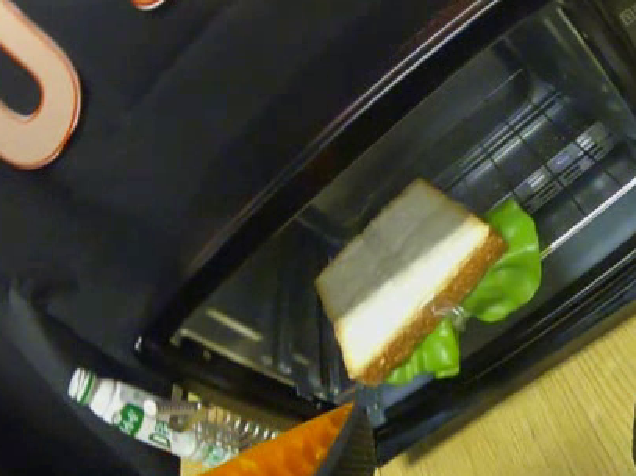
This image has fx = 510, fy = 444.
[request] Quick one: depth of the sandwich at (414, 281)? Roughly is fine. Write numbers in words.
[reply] nine inches
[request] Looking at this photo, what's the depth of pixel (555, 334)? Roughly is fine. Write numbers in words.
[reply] nine inches
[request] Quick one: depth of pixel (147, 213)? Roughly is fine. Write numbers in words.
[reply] thirty inches
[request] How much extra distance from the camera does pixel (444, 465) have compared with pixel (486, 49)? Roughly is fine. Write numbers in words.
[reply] five inches
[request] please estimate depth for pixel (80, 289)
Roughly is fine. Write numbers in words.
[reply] thirty-five inches
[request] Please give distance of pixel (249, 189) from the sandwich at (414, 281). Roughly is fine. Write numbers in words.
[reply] three inches
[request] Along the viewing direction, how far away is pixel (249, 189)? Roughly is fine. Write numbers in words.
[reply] eight inches
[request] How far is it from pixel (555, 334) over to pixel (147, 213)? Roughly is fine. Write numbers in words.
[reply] twenty-six inches
